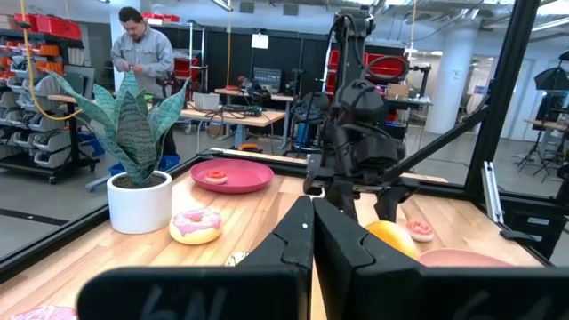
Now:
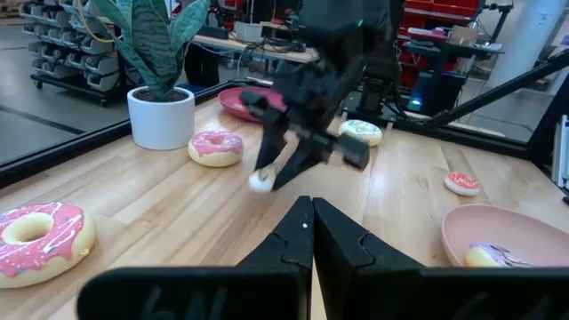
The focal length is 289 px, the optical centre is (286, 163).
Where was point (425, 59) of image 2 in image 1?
hidden
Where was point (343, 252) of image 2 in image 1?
on the gripper
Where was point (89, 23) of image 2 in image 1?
[40, 102]
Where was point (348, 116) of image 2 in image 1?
[314, 179]
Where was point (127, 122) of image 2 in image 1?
[104, 209]
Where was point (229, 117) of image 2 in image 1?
[202, 191]
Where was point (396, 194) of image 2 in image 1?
hidden
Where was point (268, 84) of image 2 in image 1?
[235, 155]
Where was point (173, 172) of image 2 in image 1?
[157, 254]
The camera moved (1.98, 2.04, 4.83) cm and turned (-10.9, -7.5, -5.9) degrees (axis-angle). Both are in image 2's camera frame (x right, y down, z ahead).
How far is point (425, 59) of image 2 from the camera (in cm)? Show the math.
Same point in image 1: hidden, so can't triangulate
Depth ≈ 315.4 cm
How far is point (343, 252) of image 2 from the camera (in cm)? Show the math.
Same point in image 1: it moves with the camera, so can't triangulate
Depth ≈ 6.5 cm
